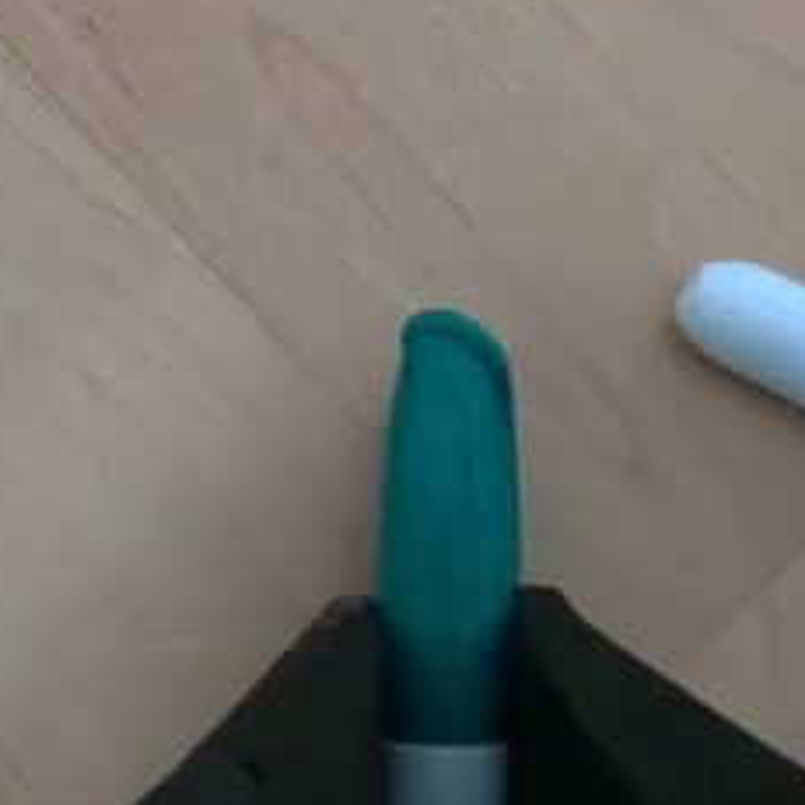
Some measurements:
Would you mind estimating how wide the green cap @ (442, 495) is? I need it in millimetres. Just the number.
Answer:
12
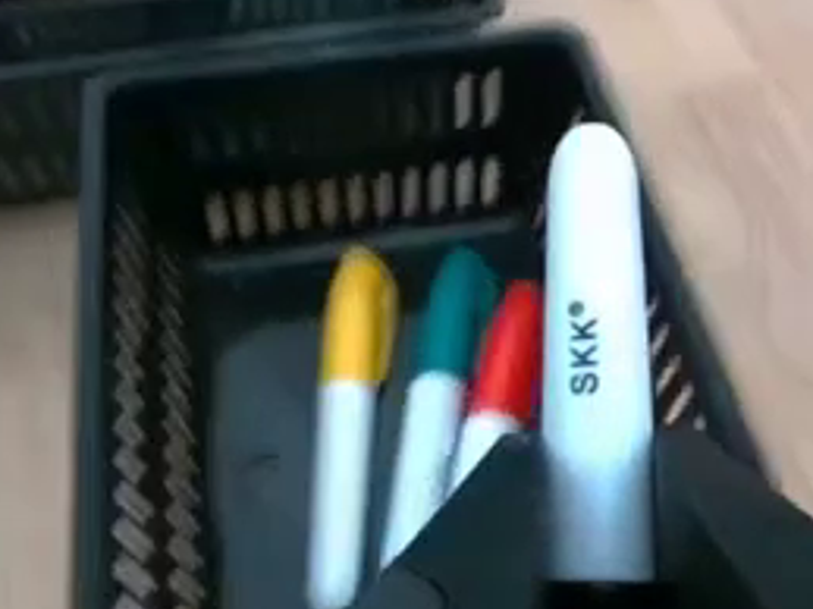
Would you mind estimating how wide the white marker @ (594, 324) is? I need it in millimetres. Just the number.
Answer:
10
